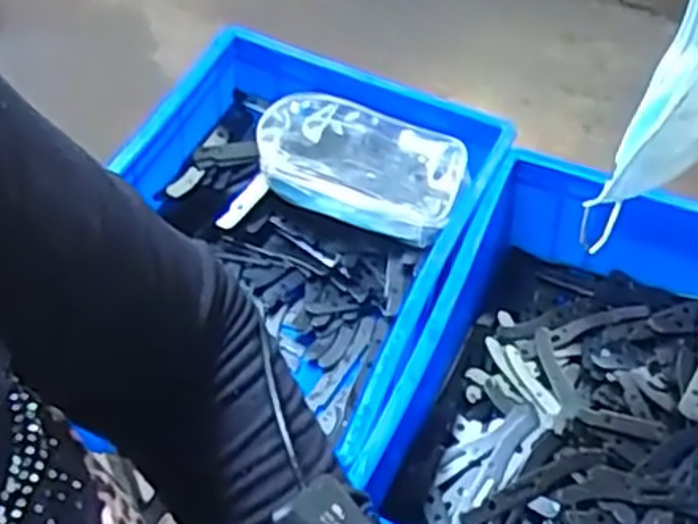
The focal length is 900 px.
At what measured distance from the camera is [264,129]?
82.2cm

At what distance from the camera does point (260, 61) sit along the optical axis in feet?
2.899

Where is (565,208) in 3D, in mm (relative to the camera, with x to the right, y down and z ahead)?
(201, -49, 822)

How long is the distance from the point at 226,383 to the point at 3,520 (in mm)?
156

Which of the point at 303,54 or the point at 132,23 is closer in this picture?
the point at 303,54

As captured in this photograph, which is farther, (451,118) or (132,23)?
(132,23)

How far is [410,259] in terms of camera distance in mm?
822

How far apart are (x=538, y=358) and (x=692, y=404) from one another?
12.9cm

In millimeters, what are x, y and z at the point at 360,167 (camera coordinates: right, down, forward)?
(11, -87, 822)

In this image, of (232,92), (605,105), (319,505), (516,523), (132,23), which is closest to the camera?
(319,505)

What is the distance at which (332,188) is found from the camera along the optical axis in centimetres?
81.3

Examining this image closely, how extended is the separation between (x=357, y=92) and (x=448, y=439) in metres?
0.343

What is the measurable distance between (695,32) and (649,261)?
33.0 centimetres

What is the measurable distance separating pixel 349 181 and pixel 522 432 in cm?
27.2

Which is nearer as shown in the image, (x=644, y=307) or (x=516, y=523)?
(x=516, y=523)

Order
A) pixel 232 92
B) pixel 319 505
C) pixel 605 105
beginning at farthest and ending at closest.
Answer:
pixel 605 105
pixel 232 92
pixel 319 505

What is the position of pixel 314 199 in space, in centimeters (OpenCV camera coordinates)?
(-3.1, -5.8, 82.7)

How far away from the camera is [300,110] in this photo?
853 millimetres

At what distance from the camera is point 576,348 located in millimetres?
764

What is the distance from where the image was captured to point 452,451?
69.4 centimetres

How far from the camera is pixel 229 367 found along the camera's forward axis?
398 millimetres

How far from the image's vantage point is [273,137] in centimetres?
82.1

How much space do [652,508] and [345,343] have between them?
0.300 metres
